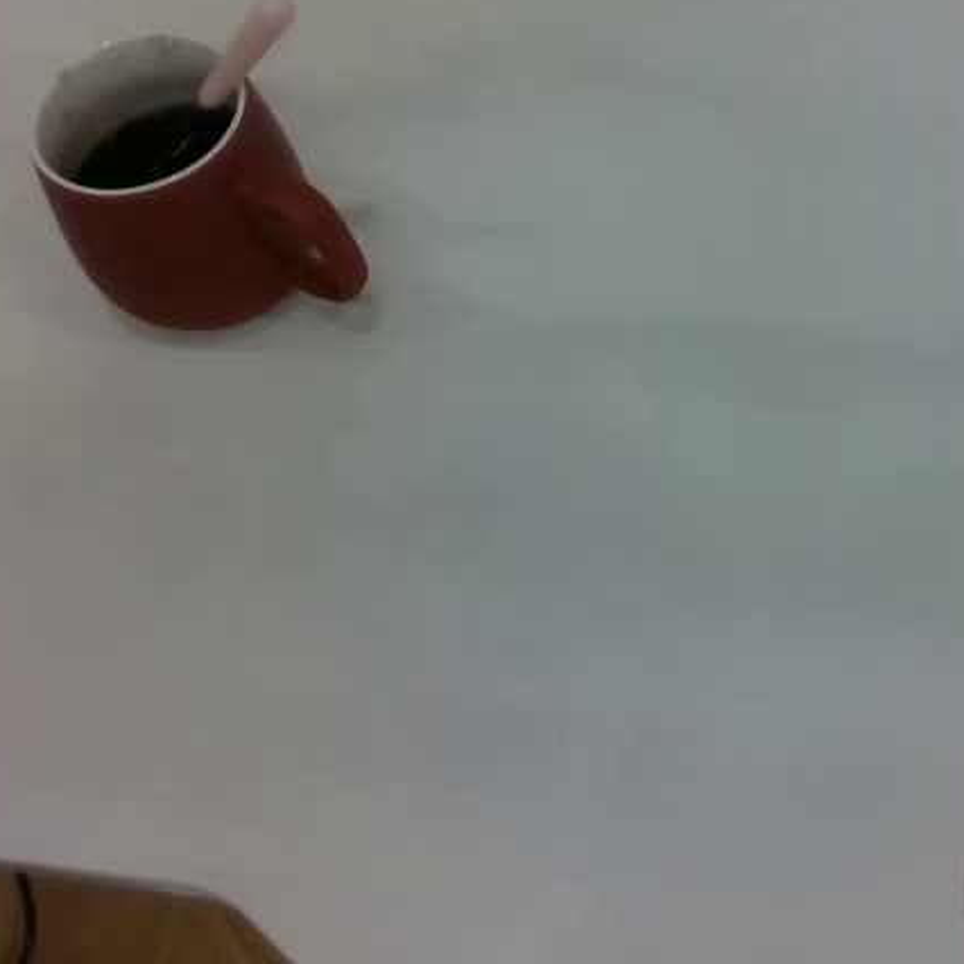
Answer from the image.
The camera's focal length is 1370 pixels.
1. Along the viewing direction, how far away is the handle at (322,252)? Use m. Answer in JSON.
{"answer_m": 0.555}
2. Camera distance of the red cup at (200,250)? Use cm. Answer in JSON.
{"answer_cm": 54.4}
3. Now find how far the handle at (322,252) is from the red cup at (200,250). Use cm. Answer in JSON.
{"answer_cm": 4.6}
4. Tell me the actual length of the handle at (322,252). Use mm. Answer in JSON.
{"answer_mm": 64}
